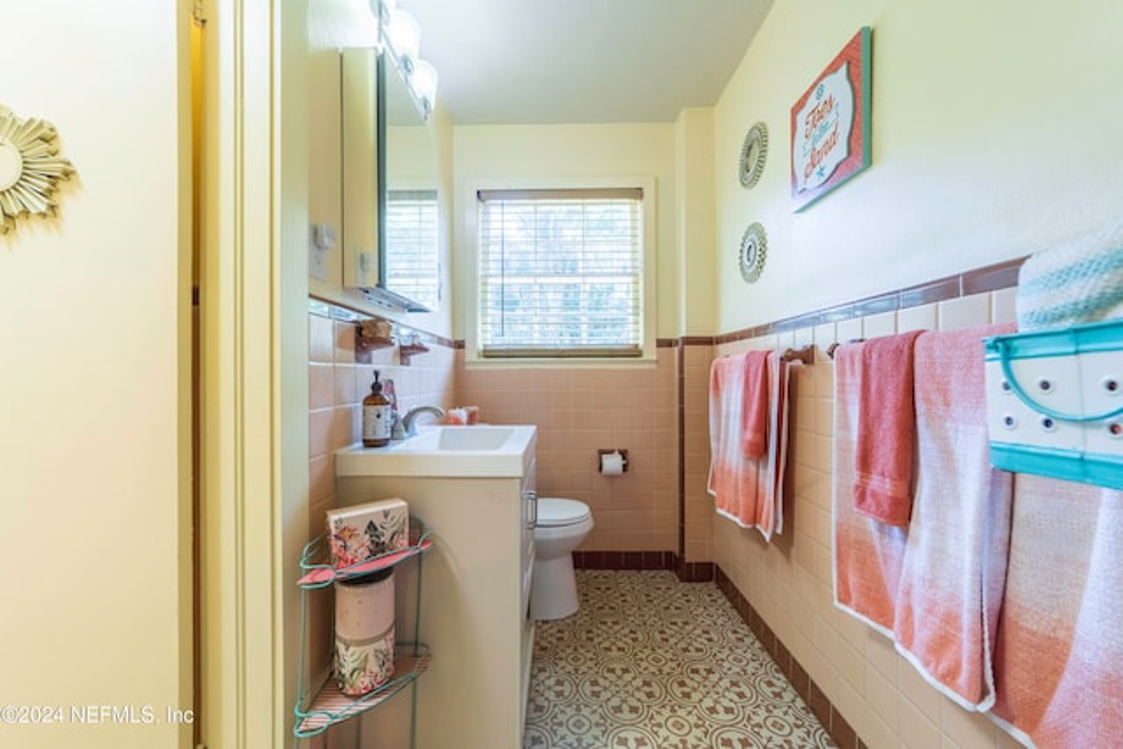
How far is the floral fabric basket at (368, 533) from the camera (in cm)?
86.2
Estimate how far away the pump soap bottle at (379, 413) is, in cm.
107.9
